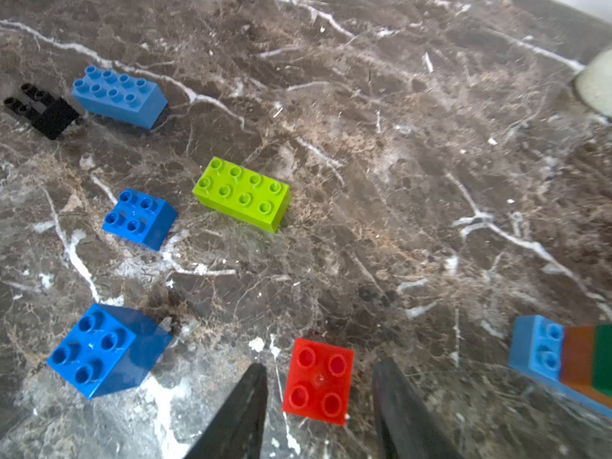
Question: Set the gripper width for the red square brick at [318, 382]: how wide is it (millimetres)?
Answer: That'd be about 32 mm.

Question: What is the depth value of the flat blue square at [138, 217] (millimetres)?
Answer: The camera is 181 mm from the flat blue square at [138, 217].

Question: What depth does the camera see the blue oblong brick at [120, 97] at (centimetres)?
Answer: Roughly 22 cm.

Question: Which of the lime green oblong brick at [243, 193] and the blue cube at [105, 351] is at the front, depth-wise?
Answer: The blue cube is the nearer one.

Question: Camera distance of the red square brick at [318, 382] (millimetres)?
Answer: Approximately 132 mm.

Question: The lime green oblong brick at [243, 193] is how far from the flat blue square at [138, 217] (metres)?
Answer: Roughly 0.07 m.

